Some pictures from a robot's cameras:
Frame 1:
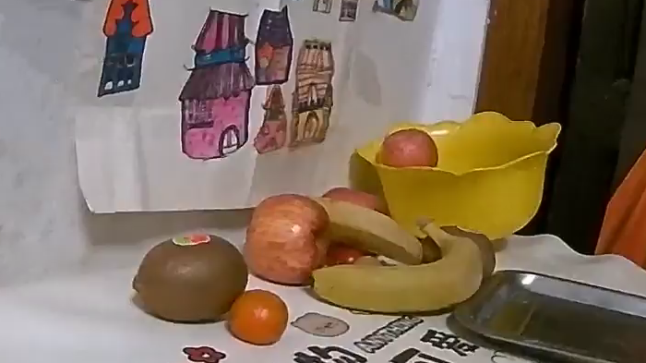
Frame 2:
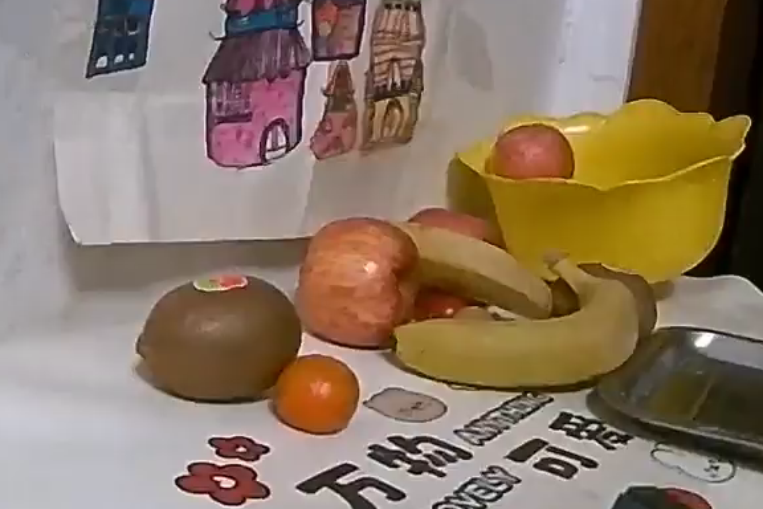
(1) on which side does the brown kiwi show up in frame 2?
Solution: Left.
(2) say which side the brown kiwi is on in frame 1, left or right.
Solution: Left.
